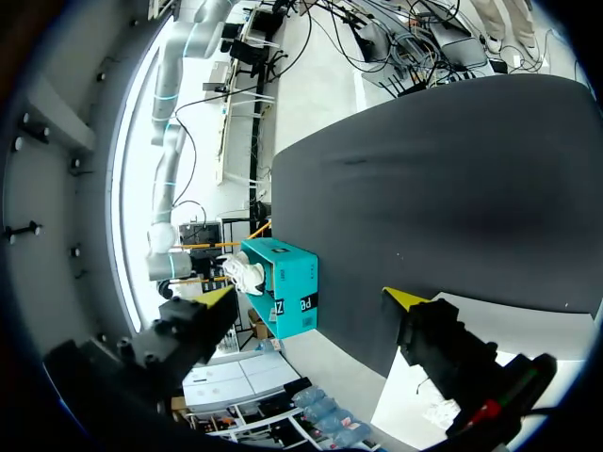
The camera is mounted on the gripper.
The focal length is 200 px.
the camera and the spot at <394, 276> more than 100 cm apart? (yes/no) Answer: no
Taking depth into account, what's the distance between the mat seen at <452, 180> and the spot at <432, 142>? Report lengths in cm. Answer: 8.2 cm
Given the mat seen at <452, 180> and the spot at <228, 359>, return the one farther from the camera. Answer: the spot at <228, 359>
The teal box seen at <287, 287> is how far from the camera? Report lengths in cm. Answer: 58.3 cm
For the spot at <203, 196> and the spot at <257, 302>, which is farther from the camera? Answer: the spot at <203, 196>
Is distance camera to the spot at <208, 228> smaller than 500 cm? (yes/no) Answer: yes
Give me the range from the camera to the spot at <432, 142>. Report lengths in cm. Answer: 30.0 cm
